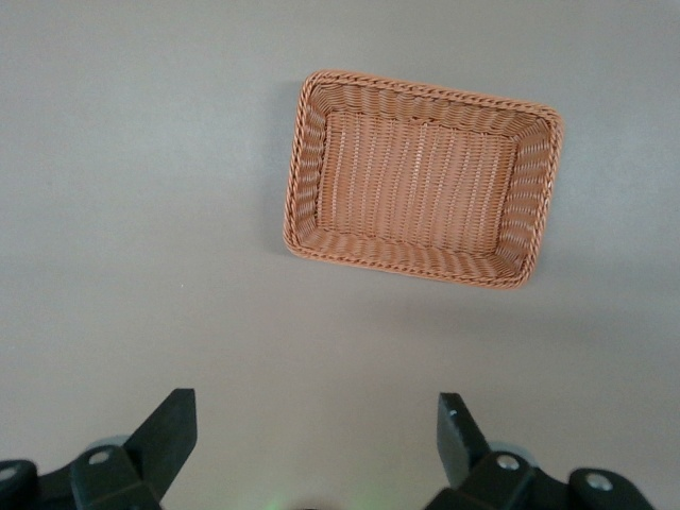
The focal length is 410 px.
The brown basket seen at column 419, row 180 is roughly 0.340 m across.
